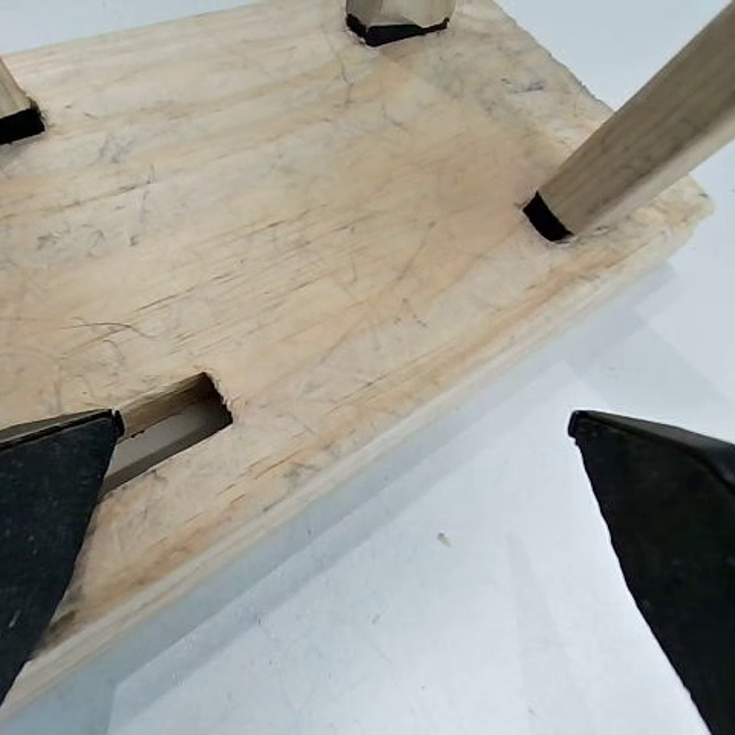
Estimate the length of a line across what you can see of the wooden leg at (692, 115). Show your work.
True span ~ 2.2 cm
Edge pixels: (659, 72), (717, 149)
Span in the image = sqrt((717 - 659)**2 + (149 - 72)**2) = 96 px
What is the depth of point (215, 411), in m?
0.102
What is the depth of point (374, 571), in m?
0.118
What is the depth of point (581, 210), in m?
0.136
